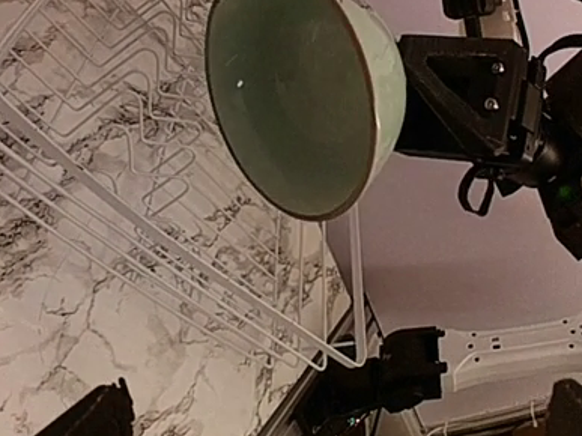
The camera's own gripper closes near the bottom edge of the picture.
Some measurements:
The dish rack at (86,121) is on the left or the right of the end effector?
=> Left, judging by the image.
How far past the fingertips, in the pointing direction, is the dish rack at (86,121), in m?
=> Approximately 0.316 m.
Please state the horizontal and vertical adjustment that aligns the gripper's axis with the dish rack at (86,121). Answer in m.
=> Move 0.214 m left and 0.055 m down.
